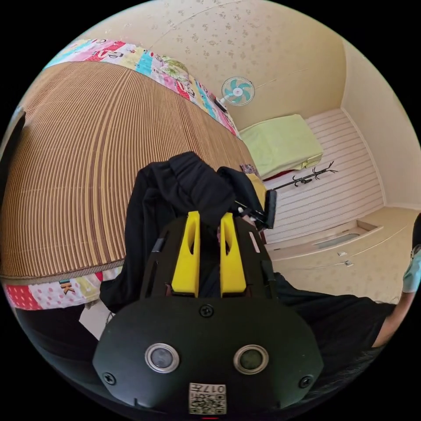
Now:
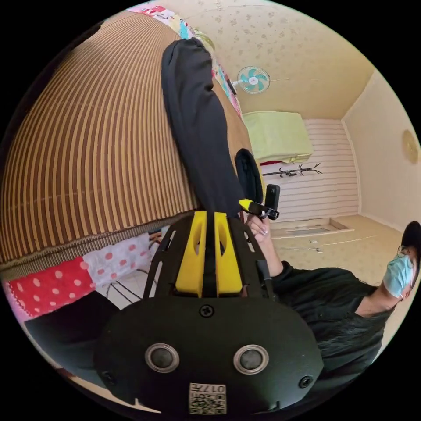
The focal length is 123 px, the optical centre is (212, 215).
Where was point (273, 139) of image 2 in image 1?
[278, 147]
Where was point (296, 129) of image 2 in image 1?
[299, 131]
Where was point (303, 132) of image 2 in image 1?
[307, 132]
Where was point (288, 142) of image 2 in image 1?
[294, 147]
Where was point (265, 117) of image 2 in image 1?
[265, 128]
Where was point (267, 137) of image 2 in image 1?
[272, 147]
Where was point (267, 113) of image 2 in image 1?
[267, 123]
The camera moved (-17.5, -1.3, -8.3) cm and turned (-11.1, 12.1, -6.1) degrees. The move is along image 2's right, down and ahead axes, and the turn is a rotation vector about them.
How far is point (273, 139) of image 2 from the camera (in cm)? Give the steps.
Same point in image 1: (278, 147)
Lens distortion: too large to triangulate
Depth by eye ≈ 162.3 cm
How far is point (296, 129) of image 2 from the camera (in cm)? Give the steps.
Same point in image 1: (299, 131)
Lens distortion: too large to triangulate
Depth by eye ≈ 147.4 cm
